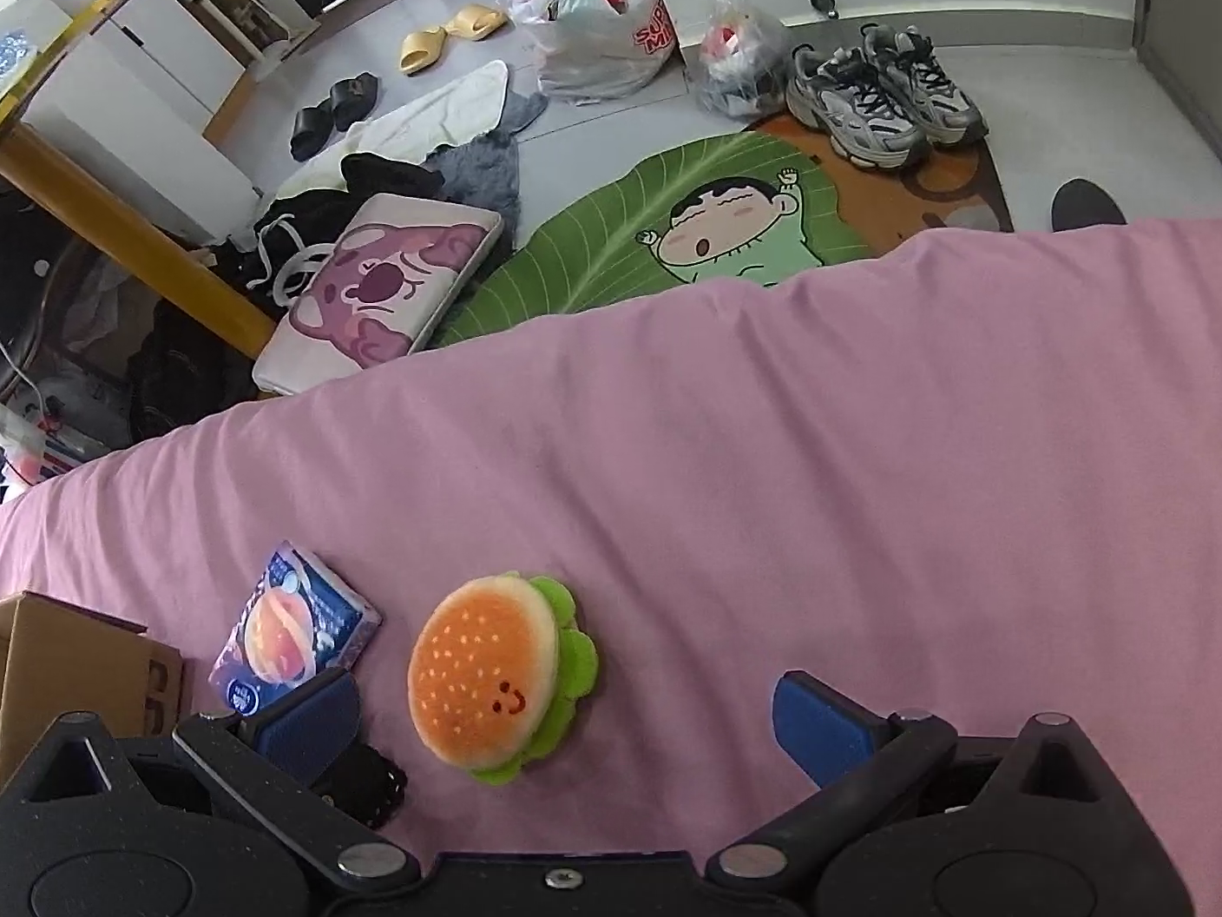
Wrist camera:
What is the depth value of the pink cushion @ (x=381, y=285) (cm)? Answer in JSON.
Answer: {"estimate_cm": 86.9}
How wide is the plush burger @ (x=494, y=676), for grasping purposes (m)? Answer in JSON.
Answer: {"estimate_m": 0.051}
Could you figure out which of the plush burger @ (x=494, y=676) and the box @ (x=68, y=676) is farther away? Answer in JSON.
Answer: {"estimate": "box"}
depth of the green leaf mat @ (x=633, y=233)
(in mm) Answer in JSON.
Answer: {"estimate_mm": 838}
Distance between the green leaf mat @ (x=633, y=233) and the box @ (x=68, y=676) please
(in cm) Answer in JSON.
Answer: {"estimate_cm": 83.8}
